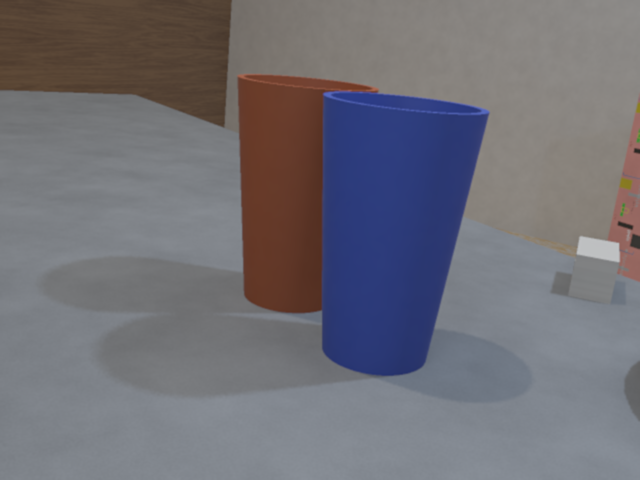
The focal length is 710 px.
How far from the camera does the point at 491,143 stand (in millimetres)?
3567

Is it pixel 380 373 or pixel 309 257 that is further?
pixel 309 257

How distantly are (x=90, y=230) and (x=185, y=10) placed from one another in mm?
3832

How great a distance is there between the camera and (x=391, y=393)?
0.917 ft

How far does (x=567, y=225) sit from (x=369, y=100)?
3333 millimetres

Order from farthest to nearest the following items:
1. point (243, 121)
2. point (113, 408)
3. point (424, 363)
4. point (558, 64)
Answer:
1. point (558, 64)
2. point (243, 121)
3. point (424, 363)
4. point (113, 408)

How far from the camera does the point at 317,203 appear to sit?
12.94 inches

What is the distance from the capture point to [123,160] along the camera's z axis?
66.3 centimetres

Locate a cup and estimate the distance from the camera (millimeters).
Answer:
(283, 188), 325 millimeters

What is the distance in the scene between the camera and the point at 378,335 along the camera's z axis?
0.940 feet

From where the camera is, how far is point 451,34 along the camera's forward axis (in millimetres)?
3577

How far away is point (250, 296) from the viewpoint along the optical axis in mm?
355

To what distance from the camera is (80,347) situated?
292mm

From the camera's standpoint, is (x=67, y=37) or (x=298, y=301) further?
(x=67, y=37)

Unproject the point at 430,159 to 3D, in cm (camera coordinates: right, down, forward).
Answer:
(4.0, -2.9, 26.0)

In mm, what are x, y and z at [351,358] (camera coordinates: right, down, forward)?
(13, 49, 294)

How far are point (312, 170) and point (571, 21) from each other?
329.3 centimetres

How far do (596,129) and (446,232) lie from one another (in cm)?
327.9
